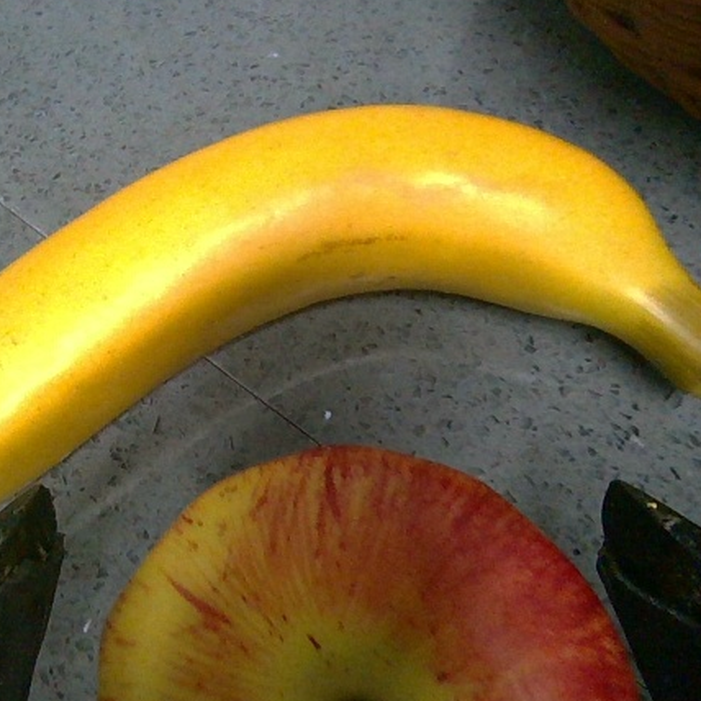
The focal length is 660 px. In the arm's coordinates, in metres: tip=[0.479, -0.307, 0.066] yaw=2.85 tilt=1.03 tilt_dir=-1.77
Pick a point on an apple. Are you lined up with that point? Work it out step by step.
Apple: at (388, 610)
Spot straight below the gripper: (313, 493)
Error right in the image ~ 0.009 m
Error up in the image ~ -0.020 m
Image right, in the arm's axes = (cos(yaw), sin(yaw)) = (cos(2.85), sin(2.85)) = (-0.958, 0.287)
Image up, in the arm's axes = (-sin(yaw), cos(yaw)) = (-0.287, -0.958)
Move = error right * image right + error up * image up = 0.009 * (-0.958, 0.287) + (-0.020) * (-0.287, -0.958) = (-0.003, 0.022) m
Goal = tip + move = (0.479, -0.307) + (-0.003, 0.022) = (0.476, -0.285) m
Length of the move = sqrt((-0.003)**2 + 0.022**2) = 0.022 m
Lined up (within 0.02 m)? 0.022 >= 0.02, so no
